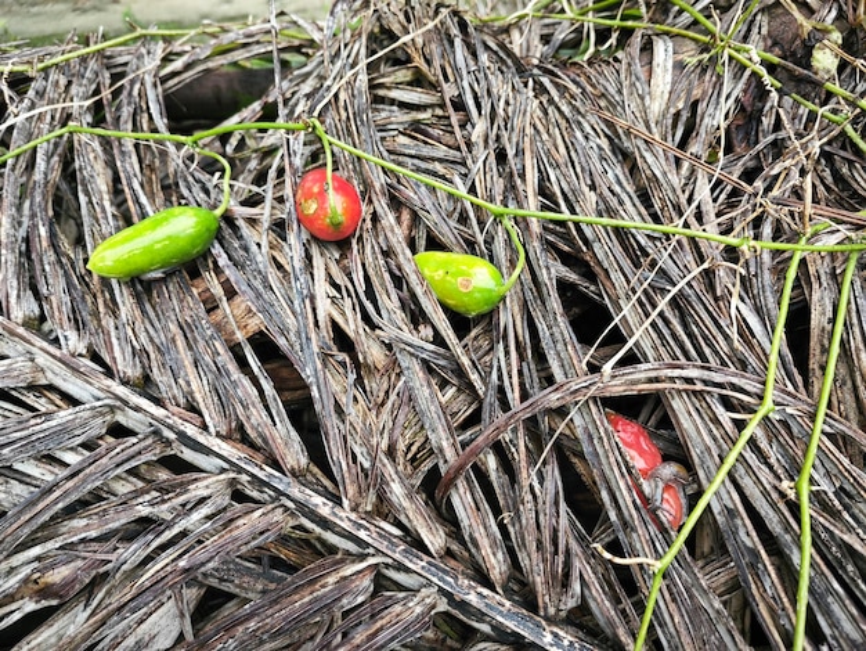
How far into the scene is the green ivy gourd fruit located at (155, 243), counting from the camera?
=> ~0.353 m
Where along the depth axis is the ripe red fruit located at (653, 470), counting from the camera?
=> ~0.331 m
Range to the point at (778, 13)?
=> ~0.400 m
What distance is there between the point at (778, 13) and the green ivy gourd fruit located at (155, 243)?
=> ~0.278 m
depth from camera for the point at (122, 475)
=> ~0.341 m
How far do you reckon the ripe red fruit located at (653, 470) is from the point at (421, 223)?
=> ~0.133 m
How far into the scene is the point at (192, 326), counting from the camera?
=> ~0.358 m
